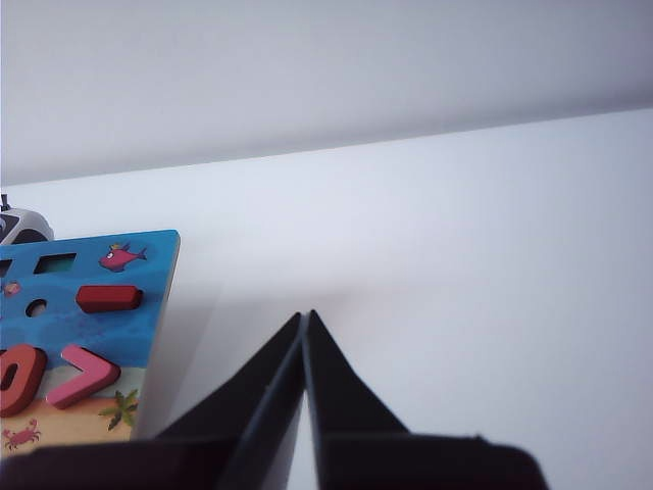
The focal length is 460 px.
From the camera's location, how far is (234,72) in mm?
529

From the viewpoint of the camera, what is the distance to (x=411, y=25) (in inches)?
19.39

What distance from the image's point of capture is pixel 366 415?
0.07m

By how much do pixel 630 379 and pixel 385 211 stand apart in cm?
22.7

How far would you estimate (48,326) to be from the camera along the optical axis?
26.8cm

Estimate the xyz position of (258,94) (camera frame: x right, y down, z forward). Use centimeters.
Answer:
(-8.6, -17.4, 54.2)

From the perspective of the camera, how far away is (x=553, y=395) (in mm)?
241

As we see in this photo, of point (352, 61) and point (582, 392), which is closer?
point (582, 392)

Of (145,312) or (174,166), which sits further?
(174,166)

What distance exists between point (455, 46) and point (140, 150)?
398 mm

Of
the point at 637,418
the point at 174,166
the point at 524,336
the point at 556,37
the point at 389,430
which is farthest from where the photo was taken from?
the point at 174,166

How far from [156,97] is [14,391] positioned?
40.1cm

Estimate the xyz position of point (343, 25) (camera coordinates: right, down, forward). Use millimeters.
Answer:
(12, -232, 495)

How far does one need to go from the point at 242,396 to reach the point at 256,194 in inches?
16.46

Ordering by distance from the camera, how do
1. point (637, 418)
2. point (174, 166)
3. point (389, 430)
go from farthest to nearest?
point (174, 166) > point (637, 418) > point (389, 430)

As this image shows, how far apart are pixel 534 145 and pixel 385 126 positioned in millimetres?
169

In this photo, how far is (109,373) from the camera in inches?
9.44

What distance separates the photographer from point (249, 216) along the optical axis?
44.3 centimetres

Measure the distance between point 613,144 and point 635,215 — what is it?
13.5cm

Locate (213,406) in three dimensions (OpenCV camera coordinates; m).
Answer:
(-0.018, 0.025, 0.072)

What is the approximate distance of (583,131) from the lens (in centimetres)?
49.9

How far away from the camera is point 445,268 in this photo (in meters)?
0.34
